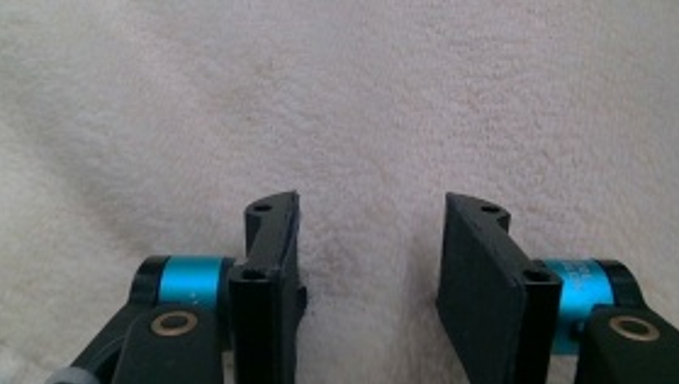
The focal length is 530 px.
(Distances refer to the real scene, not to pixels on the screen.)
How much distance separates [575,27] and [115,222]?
13.8 centimetres

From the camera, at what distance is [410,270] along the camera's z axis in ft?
0.36

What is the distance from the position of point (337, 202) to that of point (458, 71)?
53 millimetres

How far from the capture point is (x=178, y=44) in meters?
0.14

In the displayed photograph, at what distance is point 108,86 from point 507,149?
0.329 feet

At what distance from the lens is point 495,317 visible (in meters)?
0.08

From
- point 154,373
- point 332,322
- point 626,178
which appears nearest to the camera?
point 154,373

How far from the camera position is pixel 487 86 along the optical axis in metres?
0.15

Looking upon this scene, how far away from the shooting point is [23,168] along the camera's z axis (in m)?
0.12

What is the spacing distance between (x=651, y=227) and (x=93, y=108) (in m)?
0.14

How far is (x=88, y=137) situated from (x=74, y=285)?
3.7 cm

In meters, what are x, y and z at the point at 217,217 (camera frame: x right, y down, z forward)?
(-0.028, 0.006, 0.119)

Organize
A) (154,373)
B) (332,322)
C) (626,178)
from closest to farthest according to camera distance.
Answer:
(154,373), (332,322), (626,178)

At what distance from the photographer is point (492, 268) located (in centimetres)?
7.9

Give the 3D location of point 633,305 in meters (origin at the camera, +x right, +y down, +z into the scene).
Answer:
(0.045, 0.017, 0.081)

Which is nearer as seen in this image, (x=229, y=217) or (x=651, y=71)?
(x=229, y=217)

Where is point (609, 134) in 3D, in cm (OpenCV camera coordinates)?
(7.2, -1.5, 14.4)

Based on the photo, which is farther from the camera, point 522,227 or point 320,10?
point 320,10

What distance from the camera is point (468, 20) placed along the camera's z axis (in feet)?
0.51

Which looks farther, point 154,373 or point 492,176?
point 492,176

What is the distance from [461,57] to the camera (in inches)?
5.88

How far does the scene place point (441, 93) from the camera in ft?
0.47

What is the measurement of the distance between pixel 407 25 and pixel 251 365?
0.11 m
